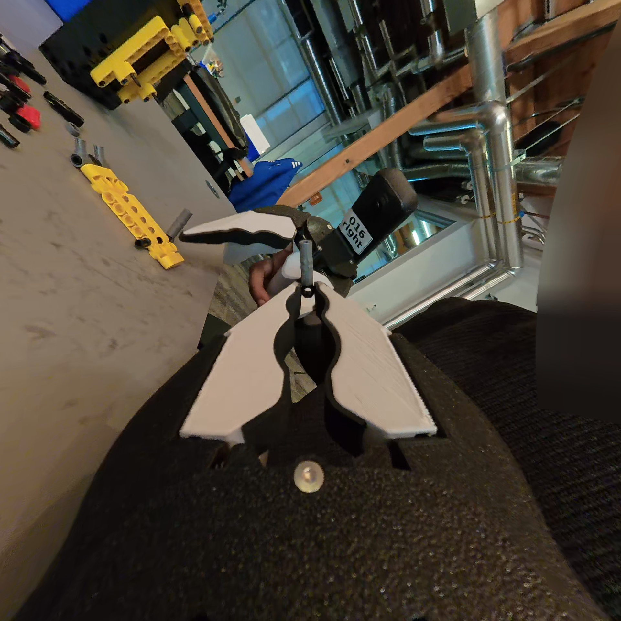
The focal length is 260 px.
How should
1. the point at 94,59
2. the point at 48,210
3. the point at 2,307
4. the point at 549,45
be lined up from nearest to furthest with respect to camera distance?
the point at 2,307 < the point at 48,210 < the point at 94,59 < the point at 549,45

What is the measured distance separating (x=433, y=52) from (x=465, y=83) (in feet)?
1.403

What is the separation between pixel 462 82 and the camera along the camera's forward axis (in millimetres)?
2412

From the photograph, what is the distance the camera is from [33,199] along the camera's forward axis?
4.59 inches

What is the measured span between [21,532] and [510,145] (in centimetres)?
293.0

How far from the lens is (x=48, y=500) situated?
0.069 m

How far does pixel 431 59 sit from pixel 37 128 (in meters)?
3.256

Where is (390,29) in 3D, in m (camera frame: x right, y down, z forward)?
(1.019, -3.591, 3.331)

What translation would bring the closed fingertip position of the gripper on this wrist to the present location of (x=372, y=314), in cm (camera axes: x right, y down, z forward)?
(78.8, 6.6, 316.3)

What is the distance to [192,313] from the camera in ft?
0.592

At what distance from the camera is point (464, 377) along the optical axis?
0.819 feet

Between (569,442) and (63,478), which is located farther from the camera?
(569,442)

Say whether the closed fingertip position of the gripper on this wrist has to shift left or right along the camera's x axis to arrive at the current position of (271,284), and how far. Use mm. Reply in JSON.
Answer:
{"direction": "left", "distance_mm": 41}

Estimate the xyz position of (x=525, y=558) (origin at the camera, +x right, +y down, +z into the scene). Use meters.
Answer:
(0.037, 0.042, 0.045)

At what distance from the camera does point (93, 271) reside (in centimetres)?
12.4

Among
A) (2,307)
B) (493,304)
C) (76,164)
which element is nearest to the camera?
(2,307)

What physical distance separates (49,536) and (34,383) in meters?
0.042

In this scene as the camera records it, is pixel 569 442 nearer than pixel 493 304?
Yes

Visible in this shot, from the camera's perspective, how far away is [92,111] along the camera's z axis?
0.703 feet

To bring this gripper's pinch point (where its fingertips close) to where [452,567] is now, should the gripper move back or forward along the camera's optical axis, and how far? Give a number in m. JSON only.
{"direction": "back", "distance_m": 0.112}

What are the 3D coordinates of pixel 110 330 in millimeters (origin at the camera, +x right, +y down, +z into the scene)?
(-87, 9, 114)

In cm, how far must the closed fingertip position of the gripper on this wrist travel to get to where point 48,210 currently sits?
12.9

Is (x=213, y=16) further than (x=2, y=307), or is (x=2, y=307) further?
(x=213, y=16)

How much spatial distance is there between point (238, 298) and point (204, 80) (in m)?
1.497

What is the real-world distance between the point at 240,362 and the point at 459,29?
3051 mm

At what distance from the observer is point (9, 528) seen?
60 mm

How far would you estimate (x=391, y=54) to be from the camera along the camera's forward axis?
11.001 ft
